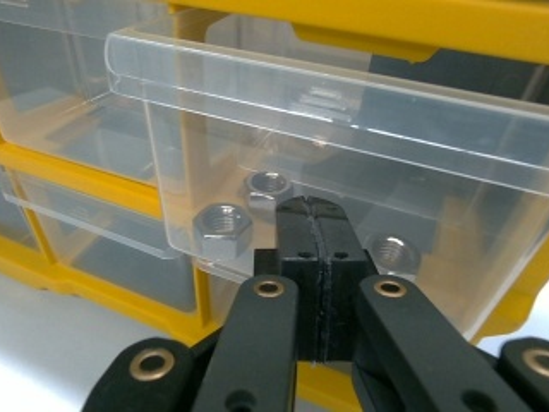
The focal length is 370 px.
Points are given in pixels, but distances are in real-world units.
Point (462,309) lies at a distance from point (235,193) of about 78 mm.
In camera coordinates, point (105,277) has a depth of 248 mm.
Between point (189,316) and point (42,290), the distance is 124 mm.
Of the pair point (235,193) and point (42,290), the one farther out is point (42,290).
